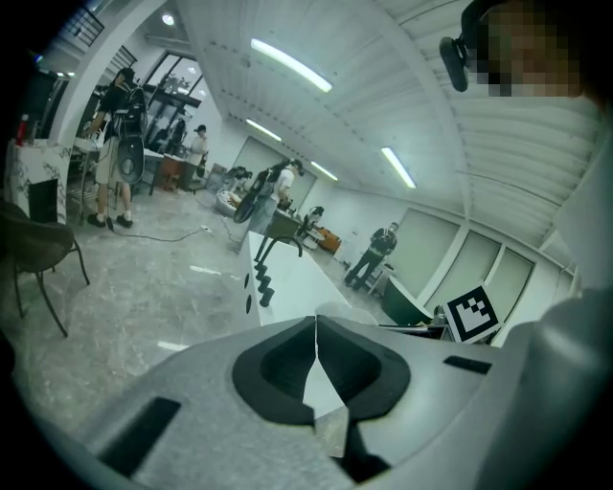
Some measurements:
I'd like the distance from the camera to the spot at column 268, row 243. A rough figure will do. Tell me briefly.
Answer:
About 1.5 metres from the camera.
Work out how far the spot at column 308, row 238 is from the camera's viewpoint. A rough figure will do. Tell me briefly.
Answer:
Roughly 4.3 metres from the viewpoint.
Checking: how far is the spot at column 337, row 207 from the spot at column 413, row 278? A rough figure will do. Tell me briefly.
Answer:
3.8 metres
Is the spot at column 280, row 131 further back in the scene than the spot at column 413, row 278?
Answer:
Yes
Could you check which is nearer to the camera, the spot at column 337, row 207 or the spot at column 350, row 231? Answer in a sentence.
Answer:
That's the spot at column 350, row 231.
Tell me the distance between the camera and the spot at column 373, row 119. A rough figure will do. Tell me briefly.
Answer:
About 1.8 metres.
For the log: distance between the spot at column 350, row 231 and the spot at column 373, row 119? A rough figure will do. Tell me briefly.
Answer:
roughly 3.5 metres
